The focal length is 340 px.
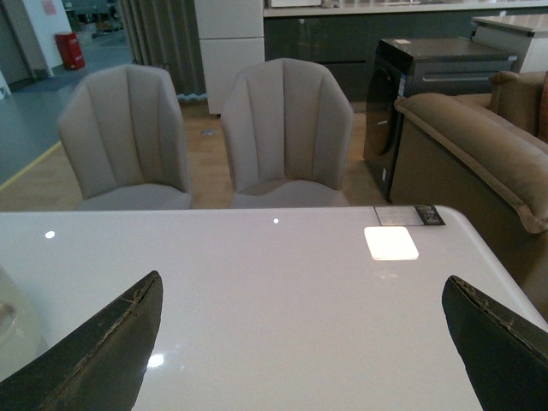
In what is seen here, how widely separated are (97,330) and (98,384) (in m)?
0.011

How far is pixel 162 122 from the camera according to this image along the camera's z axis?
119.4 centimetres

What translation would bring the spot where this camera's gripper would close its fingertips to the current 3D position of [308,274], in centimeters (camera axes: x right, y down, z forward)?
(5.3, 9.2, 50.0)

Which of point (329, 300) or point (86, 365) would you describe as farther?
point (329, 300)

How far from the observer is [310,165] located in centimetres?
129.5

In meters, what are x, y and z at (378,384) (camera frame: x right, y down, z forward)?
(0.131, 0.220, 0.427)

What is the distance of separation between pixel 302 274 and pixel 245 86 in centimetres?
76.6

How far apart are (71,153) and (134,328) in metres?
1.342

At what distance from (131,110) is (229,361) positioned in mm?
1040

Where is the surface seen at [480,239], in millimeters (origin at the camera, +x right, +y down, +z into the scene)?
(414, 60, 678)

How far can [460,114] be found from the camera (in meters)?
1.328

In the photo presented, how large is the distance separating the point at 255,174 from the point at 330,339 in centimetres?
90.7

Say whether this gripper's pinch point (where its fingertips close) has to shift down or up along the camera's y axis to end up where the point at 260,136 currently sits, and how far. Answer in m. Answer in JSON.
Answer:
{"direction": "up", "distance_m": 0.285}

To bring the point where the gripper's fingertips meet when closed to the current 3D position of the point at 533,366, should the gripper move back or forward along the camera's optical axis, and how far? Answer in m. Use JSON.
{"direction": "back", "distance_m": 0.031}

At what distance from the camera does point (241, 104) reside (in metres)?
1.141

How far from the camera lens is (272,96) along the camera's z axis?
115.8 cm

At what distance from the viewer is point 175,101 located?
1.169 meters

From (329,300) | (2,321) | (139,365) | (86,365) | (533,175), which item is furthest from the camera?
(533,175)

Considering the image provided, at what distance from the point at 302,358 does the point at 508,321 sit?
418 mm

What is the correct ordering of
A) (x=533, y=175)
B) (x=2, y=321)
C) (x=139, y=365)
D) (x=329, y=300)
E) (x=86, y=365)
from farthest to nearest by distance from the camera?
(x=533, y=175), (x=329, y=300), (x=2, y=321), (x=139, y=365), (x=86, y=365)

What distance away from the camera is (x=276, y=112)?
1184 millimetres

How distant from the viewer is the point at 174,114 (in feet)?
3.825

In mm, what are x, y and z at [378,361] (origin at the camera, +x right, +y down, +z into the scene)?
(140, 204, 453)

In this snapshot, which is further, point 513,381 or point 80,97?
point 80,97

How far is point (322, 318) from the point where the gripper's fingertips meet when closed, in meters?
0.445

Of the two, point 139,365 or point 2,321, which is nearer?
point 139,365

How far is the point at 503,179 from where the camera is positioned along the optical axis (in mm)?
1030
